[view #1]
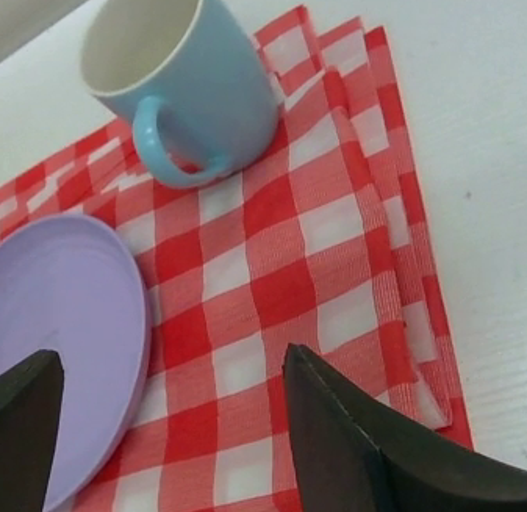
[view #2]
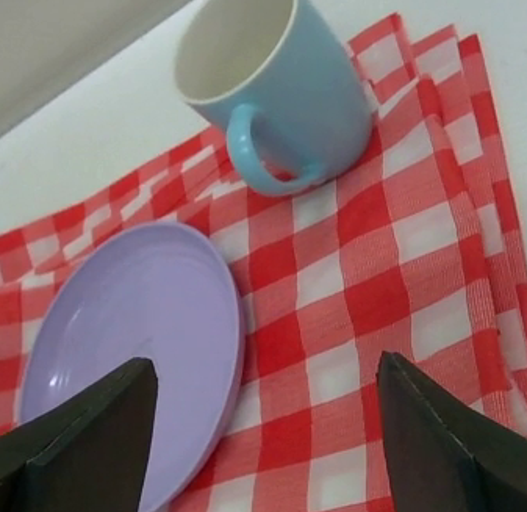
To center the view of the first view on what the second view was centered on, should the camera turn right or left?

Left

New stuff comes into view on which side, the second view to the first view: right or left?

Right

